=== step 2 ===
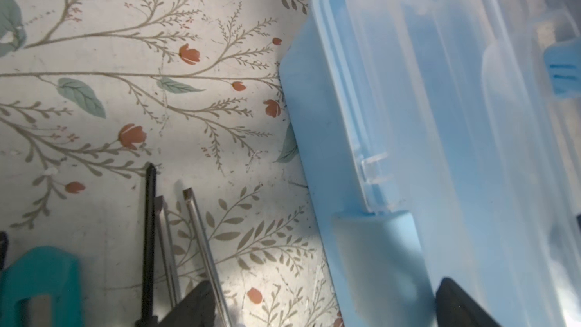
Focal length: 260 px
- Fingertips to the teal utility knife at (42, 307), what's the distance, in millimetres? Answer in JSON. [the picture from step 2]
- {"value_mm": 111}
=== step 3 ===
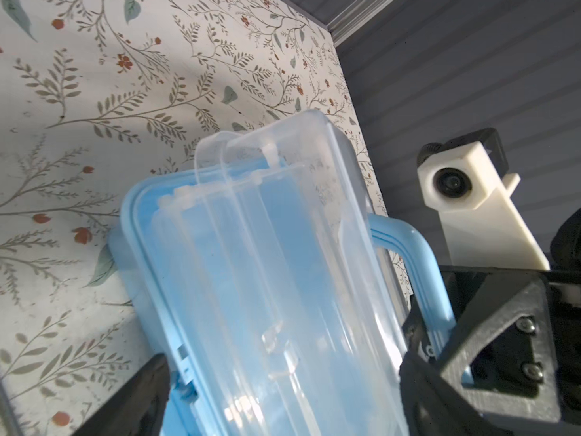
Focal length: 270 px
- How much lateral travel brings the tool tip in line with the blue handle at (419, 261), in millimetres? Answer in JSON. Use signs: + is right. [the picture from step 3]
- {"right_mm": 69}
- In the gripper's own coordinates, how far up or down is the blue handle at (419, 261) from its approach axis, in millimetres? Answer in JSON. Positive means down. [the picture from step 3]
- {"down_mm": -10}
